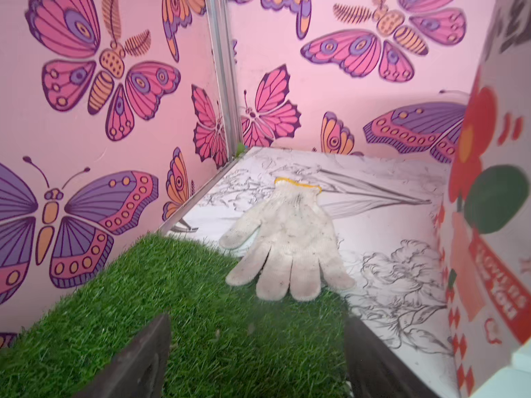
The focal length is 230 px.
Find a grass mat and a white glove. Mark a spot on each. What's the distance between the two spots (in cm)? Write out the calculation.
Grass mat: at (100, 318), depth ≈ 21.2 cm
White glove: at (287, 243), depth ≈ 27.6 cm
Offset across the image ≈ 18.9 cm
Depth offset = 27.6 - 21.2 = 6.4 cm
Distance = sqrt(offset across the image^2 + depth offset^2) = sqrt(18.9^2 + 6.4^2) = 20.0 cm
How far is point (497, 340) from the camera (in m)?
0.13
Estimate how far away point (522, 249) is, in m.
0.12
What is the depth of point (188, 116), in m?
0.44
